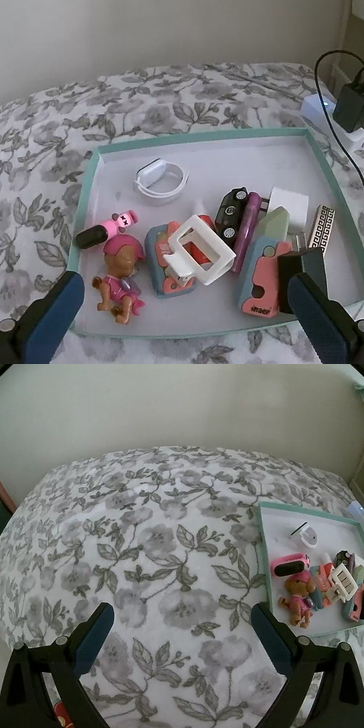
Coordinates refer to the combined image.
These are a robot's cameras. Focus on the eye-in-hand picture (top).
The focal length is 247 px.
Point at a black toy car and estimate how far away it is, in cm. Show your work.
Pixel: (231, 215)
Edge pixels: (217, 211), (242, 219)
Apparent size = √((242 − 217)² + (219 − 211)²) = 26 px
True size ≈ 2.5 cm
Distance = focal length × true size ÷ apparent size = 247 × 2.5 ÷ 26 = 23.8 cm
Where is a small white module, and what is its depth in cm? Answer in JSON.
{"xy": [160, 180], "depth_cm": 30.2}
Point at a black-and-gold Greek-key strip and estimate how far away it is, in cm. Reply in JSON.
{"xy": [323, 229], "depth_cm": 22.7}
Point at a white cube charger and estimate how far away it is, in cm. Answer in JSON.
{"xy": [289, 210], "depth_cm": 23.1}
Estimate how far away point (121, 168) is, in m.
0.322
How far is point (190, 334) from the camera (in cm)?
19.6
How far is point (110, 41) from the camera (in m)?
0.470
